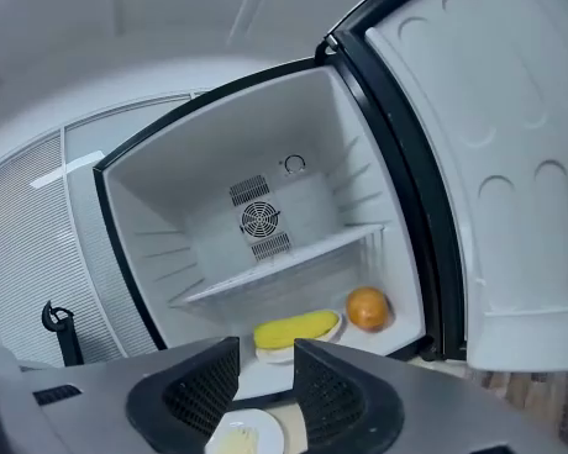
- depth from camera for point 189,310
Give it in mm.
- 293 millimeters.
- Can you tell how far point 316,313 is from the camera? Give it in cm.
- 32.0 centimeters.
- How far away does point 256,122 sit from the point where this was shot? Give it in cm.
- 28.9 centimeters.
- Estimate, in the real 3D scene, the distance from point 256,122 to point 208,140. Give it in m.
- 0.082 meters.
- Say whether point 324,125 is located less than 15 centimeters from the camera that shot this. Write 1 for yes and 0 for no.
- 0
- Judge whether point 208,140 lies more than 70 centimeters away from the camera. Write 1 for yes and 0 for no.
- 0
